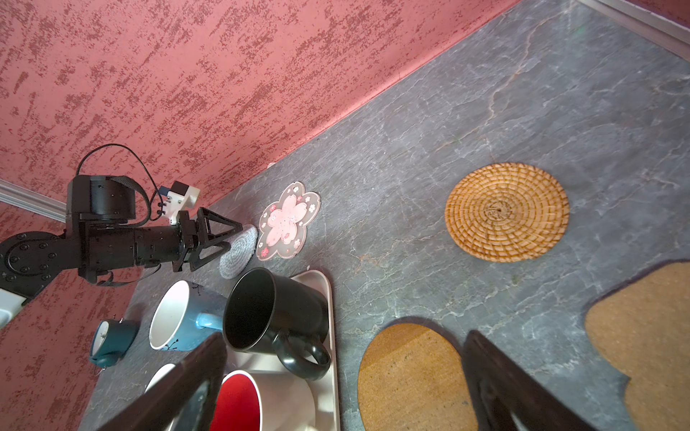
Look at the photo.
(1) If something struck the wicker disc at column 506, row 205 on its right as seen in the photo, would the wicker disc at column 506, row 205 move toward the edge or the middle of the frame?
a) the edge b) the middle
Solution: b)
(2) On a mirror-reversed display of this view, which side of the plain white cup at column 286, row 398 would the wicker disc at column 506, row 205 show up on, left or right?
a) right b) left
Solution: b)
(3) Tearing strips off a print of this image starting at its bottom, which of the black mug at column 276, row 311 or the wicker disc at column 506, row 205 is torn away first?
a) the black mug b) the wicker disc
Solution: a)
